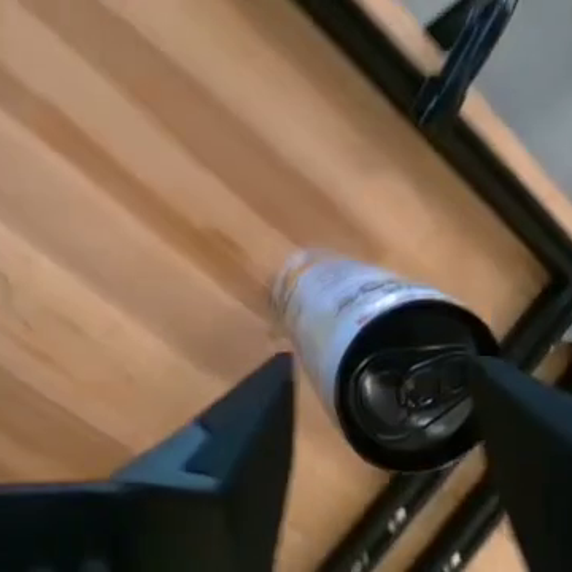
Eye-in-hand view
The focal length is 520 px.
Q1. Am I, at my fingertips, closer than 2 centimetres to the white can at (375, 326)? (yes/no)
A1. no

